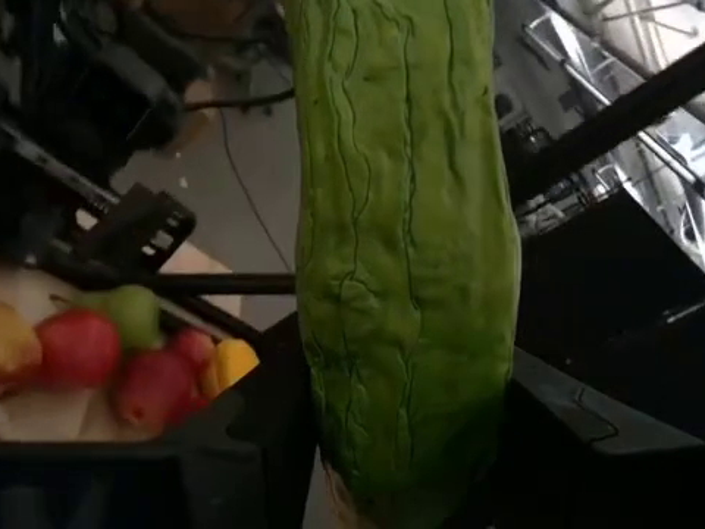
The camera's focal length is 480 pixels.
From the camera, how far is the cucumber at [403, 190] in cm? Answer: 7.8
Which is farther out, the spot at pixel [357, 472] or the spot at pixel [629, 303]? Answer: spot at pixel [629, 303]
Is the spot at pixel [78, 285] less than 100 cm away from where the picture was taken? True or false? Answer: True.
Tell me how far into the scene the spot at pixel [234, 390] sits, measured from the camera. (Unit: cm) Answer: 7.2
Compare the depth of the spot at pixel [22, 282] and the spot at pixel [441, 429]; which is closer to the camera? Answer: spot at pixel [441, 429]
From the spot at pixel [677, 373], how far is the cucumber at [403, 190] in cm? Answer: 227.6
